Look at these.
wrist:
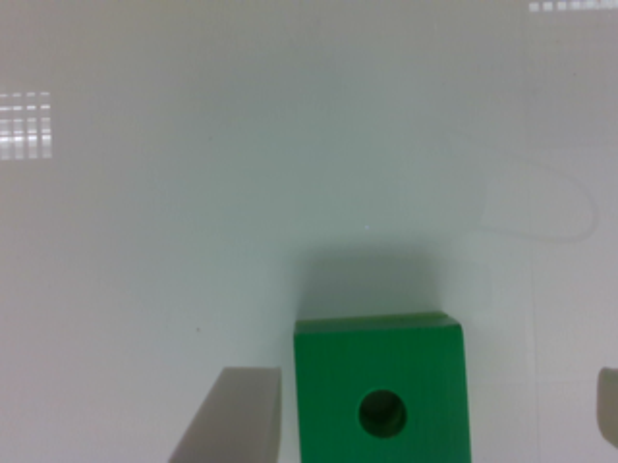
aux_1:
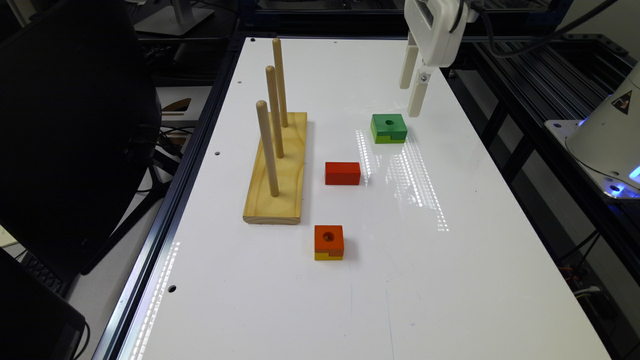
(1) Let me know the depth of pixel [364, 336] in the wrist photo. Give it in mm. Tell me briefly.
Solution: Depth: 209 millimetres.
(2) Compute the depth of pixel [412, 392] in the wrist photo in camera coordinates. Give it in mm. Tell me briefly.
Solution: Roughly 208 millimetres from the viewpoint.
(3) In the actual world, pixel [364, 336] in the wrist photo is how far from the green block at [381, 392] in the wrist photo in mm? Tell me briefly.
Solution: ~28 millimetres
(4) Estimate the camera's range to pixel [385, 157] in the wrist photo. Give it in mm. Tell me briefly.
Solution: 236 millimetres, roughly.
